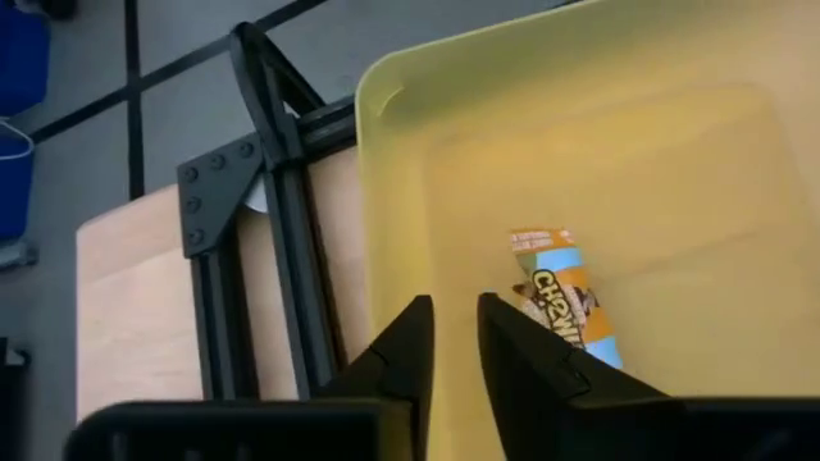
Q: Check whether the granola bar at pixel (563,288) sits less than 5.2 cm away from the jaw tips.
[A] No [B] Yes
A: [A]
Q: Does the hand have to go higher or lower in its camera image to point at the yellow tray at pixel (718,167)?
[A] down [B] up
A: [B]
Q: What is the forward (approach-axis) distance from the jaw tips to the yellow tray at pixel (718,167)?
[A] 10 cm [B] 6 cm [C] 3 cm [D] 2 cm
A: [A]
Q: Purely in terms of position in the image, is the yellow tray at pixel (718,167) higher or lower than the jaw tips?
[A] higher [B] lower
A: [A]
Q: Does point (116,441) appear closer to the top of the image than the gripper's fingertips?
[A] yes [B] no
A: [B]
